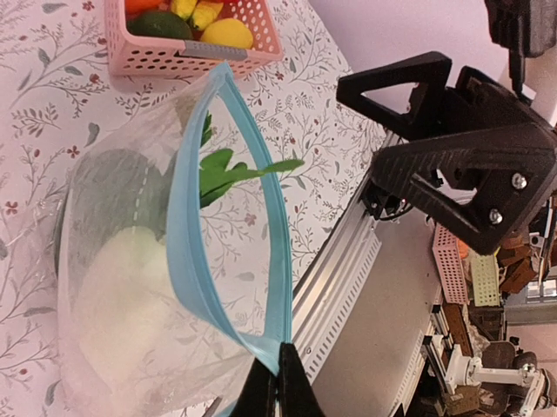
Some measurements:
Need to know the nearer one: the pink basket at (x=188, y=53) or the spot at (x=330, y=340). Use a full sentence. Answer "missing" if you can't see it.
Looking at the pink basket at (x=188, y=53) and the spot at (x=330, y=340), what sits nearer the lens is the pink basket at (x=188, y=53).

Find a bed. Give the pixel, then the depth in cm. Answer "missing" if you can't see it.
missing

